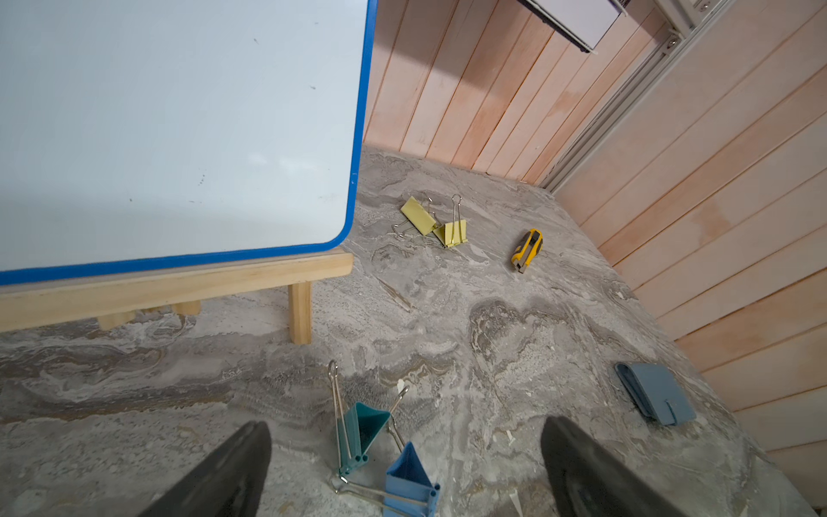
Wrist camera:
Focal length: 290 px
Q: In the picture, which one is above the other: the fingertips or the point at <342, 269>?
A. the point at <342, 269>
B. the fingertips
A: A
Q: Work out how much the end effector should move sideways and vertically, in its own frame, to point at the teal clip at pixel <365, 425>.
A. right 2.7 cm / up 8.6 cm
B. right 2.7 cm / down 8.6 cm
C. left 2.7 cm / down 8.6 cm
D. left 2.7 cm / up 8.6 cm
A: C
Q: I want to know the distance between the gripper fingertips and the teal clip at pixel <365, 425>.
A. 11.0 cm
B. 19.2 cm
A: A
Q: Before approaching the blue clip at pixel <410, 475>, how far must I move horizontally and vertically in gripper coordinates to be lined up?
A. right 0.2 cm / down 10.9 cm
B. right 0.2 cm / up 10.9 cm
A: A
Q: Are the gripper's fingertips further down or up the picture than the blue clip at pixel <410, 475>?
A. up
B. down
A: A
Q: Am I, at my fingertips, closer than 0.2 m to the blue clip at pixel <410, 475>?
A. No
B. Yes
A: B
